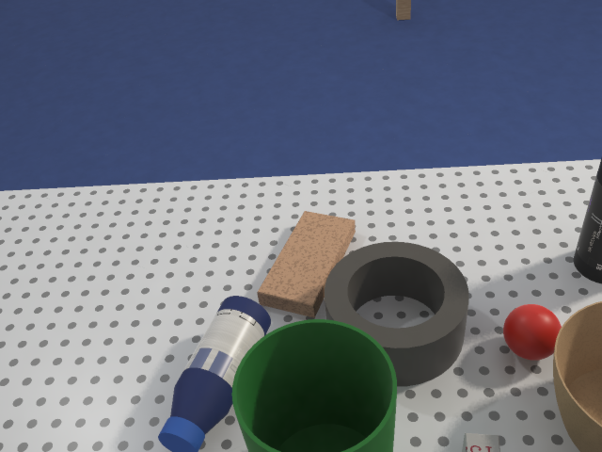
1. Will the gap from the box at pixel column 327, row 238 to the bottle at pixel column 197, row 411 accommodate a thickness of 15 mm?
Yes.
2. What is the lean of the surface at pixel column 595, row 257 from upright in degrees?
0°.
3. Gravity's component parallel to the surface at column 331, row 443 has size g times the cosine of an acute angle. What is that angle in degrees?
90°.
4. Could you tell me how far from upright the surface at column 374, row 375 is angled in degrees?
2°.
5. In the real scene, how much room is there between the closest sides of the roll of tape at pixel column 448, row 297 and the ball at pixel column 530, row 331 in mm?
28 mm.
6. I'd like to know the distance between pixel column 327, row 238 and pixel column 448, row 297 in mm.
146 mm.
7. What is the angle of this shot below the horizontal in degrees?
41°.
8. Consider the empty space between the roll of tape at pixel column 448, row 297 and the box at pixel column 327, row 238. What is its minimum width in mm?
13 mm.
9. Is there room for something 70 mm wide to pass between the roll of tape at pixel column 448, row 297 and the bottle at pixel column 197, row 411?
No.
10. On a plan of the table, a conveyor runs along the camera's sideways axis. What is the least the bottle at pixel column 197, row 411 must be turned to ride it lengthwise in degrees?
71°.
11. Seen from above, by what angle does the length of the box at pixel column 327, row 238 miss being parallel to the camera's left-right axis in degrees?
68°.
